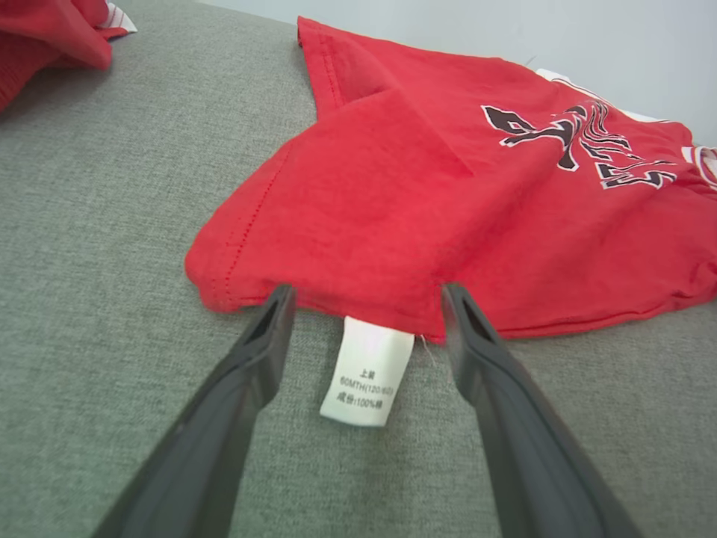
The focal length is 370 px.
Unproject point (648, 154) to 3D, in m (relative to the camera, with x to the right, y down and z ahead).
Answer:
(0.228, -0.090, 0.275)

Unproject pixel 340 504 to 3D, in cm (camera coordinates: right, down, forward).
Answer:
(-0.5, 7.1, 11.1)

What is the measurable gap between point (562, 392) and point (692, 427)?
6.5cm

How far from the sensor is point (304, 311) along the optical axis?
136mm

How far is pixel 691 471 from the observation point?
139 mm

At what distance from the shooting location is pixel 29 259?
12.4 cm

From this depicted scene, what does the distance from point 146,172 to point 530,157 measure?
193 millimetres

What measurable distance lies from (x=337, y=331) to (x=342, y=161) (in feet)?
0.23

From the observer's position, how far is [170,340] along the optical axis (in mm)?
122

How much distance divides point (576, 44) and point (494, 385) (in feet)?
2.09

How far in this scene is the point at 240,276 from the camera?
117 mm

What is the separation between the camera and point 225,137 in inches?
7.04

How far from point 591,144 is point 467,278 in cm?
19.4

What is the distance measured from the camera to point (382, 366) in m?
0.12

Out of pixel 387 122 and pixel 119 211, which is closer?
pixel 119 211

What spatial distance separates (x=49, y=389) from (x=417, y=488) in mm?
117

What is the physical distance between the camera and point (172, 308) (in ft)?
0.42

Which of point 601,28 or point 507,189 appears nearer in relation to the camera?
point 507,189

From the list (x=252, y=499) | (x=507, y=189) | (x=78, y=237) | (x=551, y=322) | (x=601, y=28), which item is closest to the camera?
(x=252, y=499)

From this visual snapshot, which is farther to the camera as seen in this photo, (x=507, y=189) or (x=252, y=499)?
(x=507, y=189)

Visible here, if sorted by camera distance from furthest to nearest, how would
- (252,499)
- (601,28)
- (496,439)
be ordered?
(601,28)
(252,499)
(496,439)

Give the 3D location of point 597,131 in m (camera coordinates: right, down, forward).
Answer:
(0.191, -0.110, 0.283)

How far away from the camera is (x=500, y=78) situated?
30.2cm
